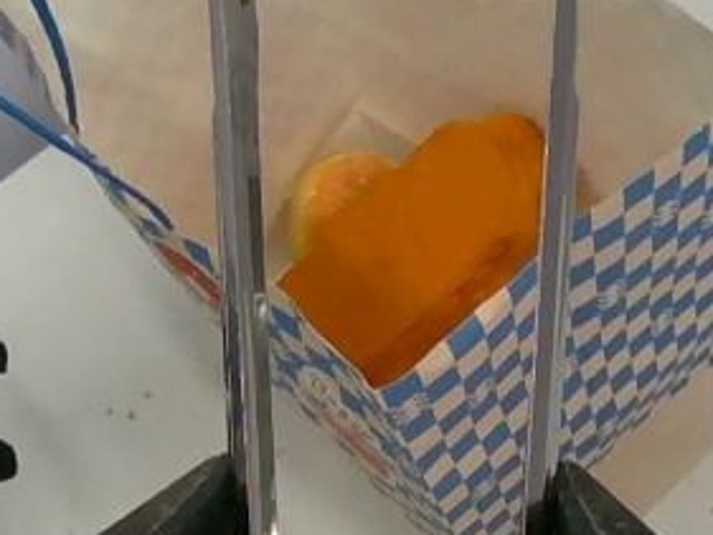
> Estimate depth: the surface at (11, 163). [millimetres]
approx. 838 millimetres
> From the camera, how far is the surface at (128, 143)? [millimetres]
approx. 475 millimetres
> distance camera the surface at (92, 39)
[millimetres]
approx. 440 millimetres
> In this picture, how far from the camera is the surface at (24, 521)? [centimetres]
approx. 61.0 centimetres
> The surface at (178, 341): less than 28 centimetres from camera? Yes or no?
no
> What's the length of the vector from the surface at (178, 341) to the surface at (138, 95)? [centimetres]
approx. 22.5 centimetres
